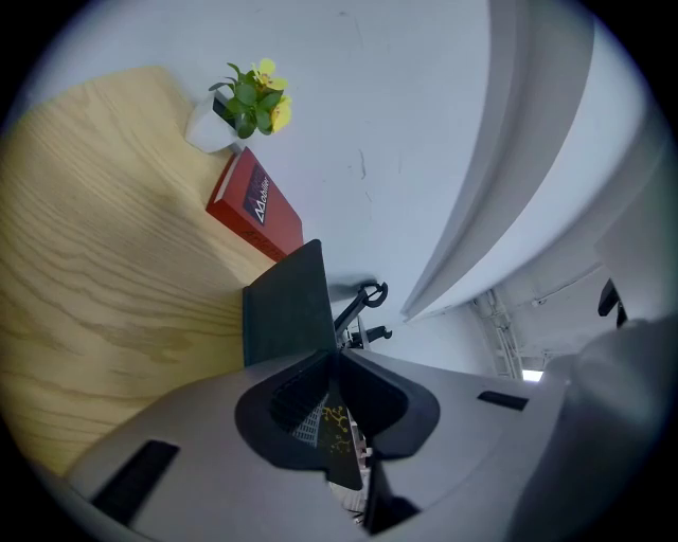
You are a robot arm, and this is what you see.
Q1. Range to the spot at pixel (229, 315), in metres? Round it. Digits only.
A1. 0.18

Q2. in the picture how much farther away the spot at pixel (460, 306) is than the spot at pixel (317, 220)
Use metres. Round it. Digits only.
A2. 2.53

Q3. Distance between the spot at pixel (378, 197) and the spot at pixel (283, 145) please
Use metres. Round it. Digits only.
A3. 0.28

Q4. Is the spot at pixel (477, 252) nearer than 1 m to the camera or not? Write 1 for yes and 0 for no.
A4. 1

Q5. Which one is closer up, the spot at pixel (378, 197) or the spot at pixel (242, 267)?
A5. spot at pixel (242, 267)

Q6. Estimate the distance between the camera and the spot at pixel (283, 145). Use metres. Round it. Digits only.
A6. 0.27

